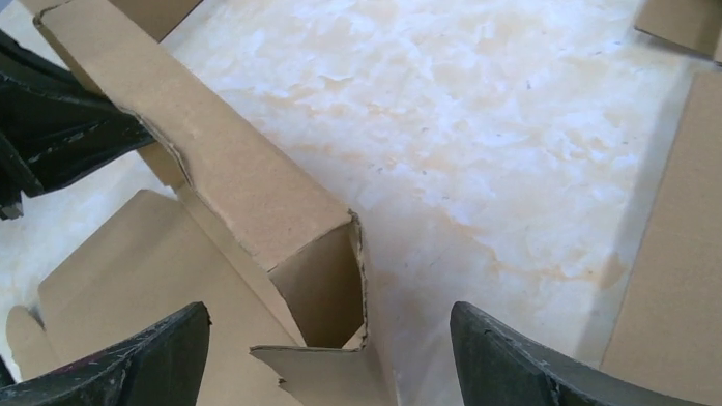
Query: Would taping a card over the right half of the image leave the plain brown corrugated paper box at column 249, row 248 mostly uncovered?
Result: yes
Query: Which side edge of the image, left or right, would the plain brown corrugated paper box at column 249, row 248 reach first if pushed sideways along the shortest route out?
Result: left
